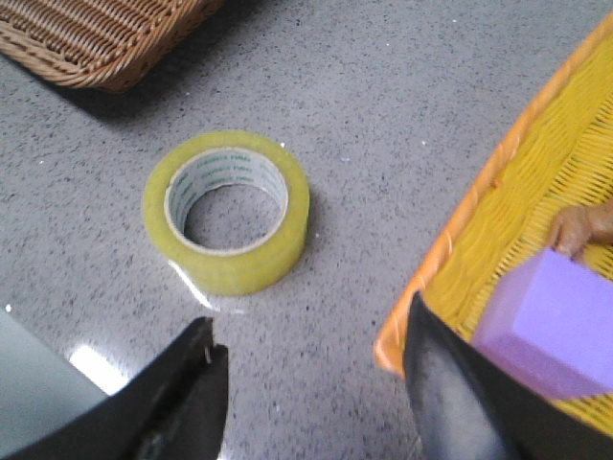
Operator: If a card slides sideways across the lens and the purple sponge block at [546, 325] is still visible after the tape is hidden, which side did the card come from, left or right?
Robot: Left
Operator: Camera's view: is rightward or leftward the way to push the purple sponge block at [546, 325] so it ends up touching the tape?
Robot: Leftward
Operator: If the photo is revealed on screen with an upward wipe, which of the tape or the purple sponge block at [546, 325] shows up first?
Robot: The purple sponge block
